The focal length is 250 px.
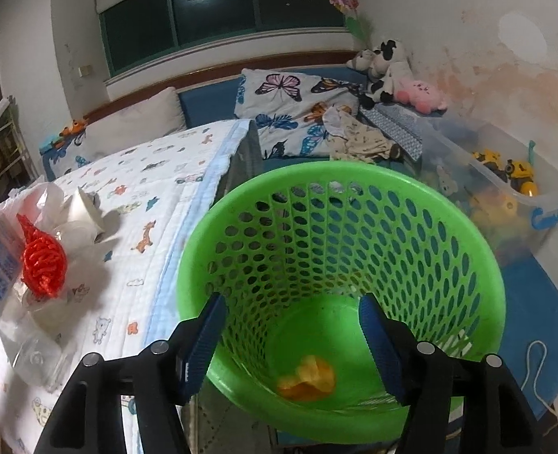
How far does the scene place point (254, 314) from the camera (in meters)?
0.313

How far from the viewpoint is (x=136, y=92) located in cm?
131.6

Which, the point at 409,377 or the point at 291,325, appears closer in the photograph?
the point at 409,377

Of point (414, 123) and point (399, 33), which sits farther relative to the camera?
point (399, 33)

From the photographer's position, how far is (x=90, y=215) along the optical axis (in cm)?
24.1

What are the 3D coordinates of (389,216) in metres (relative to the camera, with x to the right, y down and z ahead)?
(0.132, -0.013, 0.283)

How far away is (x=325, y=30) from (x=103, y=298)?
6.915ft

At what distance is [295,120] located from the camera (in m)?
1.061

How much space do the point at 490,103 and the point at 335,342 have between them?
0.862 meters

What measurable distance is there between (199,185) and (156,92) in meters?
1.476

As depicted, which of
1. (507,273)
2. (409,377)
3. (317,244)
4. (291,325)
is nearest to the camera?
(409,377)

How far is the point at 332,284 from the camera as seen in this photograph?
39.0 centimetres

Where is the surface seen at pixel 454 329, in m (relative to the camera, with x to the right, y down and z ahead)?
(0.159, 0.094, 0.176)

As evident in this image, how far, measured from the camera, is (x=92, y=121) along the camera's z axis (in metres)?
1.302

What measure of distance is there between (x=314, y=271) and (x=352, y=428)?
0.277 m

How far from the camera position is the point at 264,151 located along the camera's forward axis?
41.81 inches

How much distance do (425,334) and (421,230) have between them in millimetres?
122

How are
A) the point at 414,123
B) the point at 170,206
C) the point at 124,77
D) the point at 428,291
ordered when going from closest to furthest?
the point at 428,291
the point at 170,206
the point at 414,123
the point at 124,77

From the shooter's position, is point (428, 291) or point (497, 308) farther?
point (428, 291)

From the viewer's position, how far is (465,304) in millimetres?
175

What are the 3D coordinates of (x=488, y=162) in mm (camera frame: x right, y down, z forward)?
(443, -141, 387)

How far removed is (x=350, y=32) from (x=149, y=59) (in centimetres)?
164.5

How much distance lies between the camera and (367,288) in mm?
362
